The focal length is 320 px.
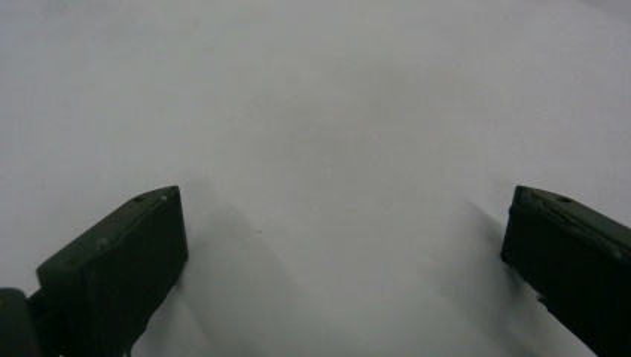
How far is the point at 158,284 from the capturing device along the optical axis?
0.072 meters

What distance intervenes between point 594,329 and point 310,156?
0.269 ft

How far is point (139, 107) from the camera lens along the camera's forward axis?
12.0 cm

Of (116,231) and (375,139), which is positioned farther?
(375,139)

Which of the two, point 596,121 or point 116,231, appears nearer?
point 116,231

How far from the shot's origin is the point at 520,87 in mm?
122

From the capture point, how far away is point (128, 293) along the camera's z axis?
63 mm

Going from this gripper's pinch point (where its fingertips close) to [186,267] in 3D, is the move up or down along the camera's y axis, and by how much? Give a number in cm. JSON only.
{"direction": "down", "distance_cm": 2.0}

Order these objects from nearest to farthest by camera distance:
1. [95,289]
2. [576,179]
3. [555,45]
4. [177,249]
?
[95,289]
[177,249]
[576,179]
[555,45]

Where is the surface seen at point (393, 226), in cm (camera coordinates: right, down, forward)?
(2.4, 1.5, 9.9)

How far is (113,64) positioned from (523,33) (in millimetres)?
169

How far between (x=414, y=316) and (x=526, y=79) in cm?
10.0

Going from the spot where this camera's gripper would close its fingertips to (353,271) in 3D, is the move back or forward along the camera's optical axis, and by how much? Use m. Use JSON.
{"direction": "back", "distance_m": 0.019}

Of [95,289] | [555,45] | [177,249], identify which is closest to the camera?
[95,289]

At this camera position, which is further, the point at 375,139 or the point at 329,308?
the point at 375,139

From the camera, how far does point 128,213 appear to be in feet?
0.227

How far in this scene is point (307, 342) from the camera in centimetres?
8.6

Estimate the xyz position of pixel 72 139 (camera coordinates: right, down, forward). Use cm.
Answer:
(-8.6, -1.4, 11.4)

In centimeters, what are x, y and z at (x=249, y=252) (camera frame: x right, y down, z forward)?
(-2.0, 2.2, 9.6)

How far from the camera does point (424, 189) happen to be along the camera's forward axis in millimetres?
104

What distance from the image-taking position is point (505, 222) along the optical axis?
100mm

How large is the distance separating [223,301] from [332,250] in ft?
0.111

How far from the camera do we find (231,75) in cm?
12.7

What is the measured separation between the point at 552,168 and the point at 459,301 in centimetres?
5.7

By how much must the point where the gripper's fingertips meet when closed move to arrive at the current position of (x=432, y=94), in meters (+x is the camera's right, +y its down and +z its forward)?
(0.035, -0.038, 0.009)

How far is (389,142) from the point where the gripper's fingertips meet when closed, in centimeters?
2.5
